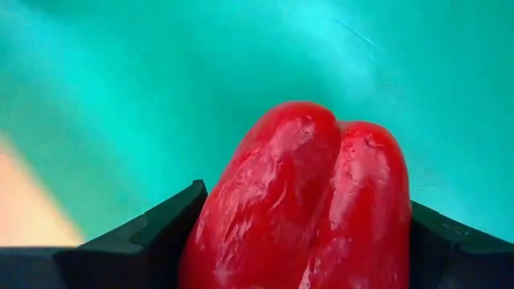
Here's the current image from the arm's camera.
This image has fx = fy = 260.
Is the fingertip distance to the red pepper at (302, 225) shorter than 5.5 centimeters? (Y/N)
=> Y
